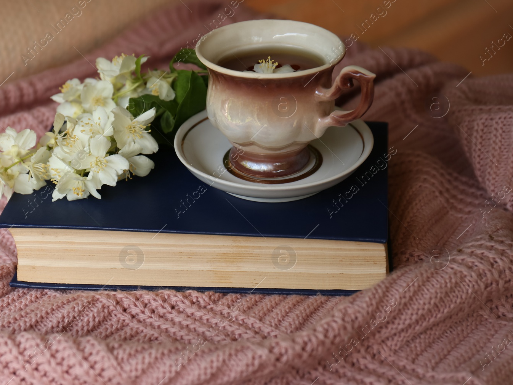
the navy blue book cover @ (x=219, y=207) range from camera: 566 millimetres
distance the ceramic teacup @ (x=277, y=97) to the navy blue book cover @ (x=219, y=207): 85 millimetres
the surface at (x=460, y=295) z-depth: 542 millimetres
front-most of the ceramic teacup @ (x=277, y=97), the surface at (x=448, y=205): the ceramic teacup @ (x=277, y=97)
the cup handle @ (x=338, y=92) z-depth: 539 millimetres
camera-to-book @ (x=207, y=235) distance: 552 millimetres
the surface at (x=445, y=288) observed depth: 540 millimetres
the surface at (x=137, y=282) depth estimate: 575 millimetres
